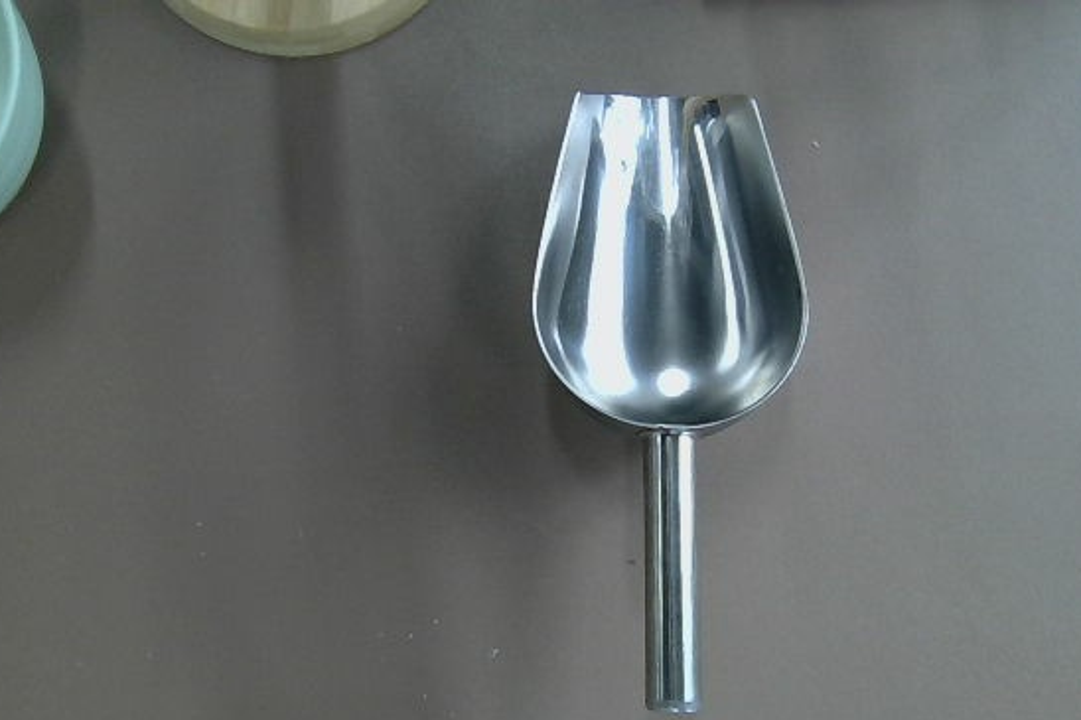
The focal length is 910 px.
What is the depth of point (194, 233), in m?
0.37
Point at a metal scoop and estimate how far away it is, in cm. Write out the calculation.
Position in the image: (673, 296)
Endpoints: (660, 708), (675, 97)
Span in pixels = sqrt((675 - 660)^2 + (708 - 97)^2) = 611 px
Physical span: about 23.4 cm
Distance = focal length * physical span / span in pixels = 910 * 23.4 / 611 = 34.9 cm
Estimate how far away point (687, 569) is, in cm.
30.8
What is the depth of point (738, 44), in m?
0.37
